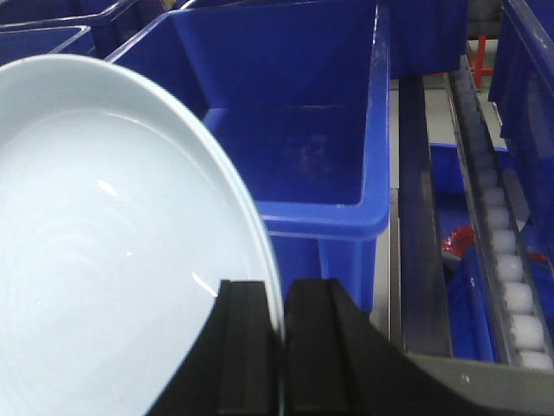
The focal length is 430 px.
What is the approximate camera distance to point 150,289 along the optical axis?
0.481 feet

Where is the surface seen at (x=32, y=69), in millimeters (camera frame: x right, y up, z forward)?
(-79, 40, 139)

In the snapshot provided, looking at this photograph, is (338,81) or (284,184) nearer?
(284,184)

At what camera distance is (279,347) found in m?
0.093

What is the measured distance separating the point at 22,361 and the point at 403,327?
0.286m

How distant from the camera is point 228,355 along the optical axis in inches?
3.33

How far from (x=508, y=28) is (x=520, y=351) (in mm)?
382

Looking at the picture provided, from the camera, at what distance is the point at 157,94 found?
11.8 cm

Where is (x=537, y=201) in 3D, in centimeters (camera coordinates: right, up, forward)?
(26.6, -0.8, 43.8)

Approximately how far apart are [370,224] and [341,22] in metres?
0.459

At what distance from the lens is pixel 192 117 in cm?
12.1

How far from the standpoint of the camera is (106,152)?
14.8 centimetres

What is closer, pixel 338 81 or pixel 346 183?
pixel 346 183

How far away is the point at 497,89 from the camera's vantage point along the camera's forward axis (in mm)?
589

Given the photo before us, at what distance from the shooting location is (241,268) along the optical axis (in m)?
0.134

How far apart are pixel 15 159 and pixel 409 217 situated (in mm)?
386

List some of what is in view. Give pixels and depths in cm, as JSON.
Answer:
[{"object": "open blue crate", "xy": [321, 113], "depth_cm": 69.7}]

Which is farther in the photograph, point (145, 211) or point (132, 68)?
point (132, 68)
